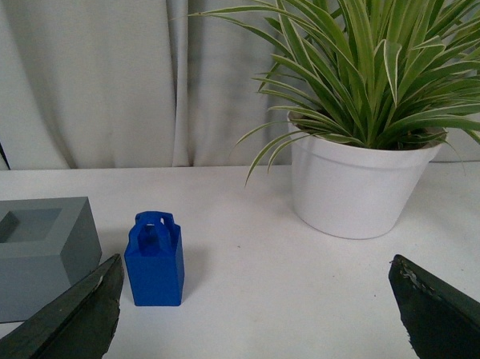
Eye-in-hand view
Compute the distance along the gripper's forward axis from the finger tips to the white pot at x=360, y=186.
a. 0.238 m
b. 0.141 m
a.
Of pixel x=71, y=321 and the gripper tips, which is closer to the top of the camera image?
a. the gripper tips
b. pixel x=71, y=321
a.
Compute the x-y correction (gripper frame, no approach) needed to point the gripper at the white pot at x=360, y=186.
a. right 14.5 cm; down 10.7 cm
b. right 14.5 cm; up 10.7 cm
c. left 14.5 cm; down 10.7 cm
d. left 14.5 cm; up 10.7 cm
a.
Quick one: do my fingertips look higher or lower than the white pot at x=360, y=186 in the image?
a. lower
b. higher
a.
